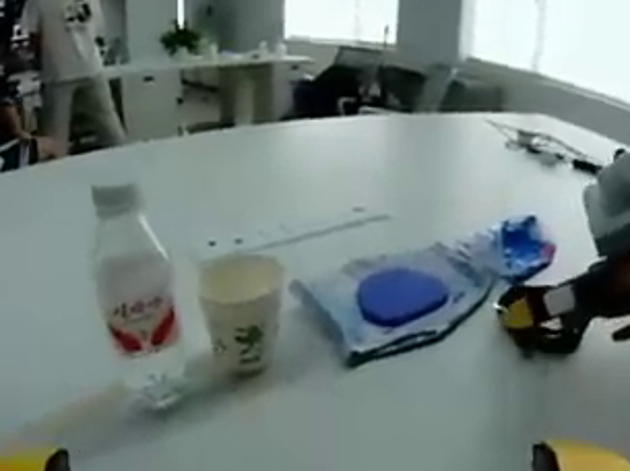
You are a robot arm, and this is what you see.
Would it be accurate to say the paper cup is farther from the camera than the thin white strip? No
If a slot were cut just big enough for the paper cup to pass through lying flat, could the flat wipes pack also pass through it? No
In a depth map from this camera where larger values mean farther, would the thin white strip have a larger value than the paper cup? Yes
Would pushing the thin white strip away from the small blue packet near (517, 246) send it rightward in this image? No
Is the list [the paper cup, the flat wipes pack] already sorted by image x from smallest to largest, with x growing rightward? Yes
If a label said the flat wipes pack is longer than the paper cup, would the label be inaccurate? No
